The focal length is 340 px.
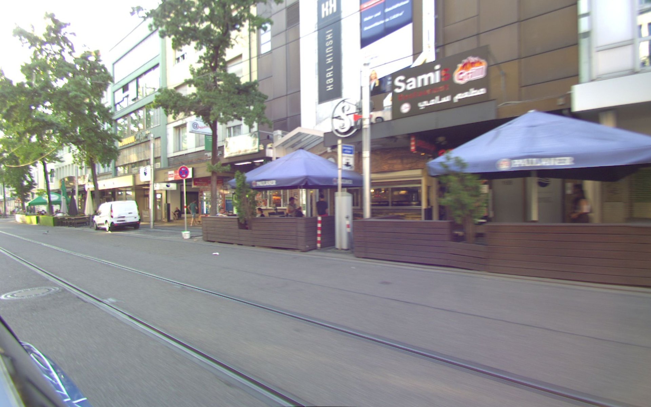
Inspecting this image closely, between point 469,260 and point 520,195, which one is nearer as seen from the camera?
point 469,260

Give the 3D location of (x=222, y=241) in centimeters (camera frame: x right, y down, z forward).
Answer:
(-372, 145, 1289)

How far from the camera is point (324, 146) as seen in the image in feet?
53.1

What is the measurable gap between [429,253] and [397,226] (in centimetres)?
95

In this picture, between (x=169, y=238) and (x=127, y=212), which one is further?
(x=127, y=212)

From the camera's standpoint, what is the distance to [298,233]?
402 inches

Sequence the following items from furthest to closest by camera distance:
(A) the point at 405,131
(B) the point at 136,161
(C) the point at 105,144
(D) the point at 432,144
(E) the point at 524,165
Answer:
1. (B) the point at 136,161
2. (C) the point at 105,144
3. (D) the point at 432,144
4. (A) the point at 405,131
5. (E) the point at 524,165

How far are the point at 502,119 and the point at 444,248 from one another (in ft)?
14.8

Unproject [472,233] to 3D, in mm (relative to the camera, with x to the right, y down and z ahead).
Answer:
(3299, 647, 7337)

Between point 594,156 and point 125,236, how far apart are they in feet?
64.2

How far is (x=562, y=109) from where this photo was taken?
850cm

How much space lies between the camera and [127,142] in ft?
103

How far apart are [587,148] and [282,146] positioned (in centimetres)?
1217

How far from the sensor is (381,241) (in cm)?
835

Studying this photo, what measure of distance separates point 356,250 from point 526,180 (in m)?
6.29

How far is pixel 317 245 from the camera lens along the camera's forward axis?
10.1 meters

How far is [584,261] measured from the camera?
5.76 meters

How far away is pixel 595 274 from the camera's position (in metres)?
5.70

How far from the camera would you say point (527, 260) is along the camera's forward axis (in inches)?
261

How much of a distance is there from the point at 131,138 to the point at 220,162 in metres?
21.0

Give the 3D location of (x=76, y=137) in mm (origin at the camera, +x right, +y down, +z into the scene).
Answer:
(-18446, -4753, 25597)

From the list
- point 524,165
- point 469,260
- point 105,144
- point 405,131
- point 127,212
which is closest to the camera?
point 524,165

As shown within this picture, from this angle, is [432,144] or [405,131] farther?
[432,144]
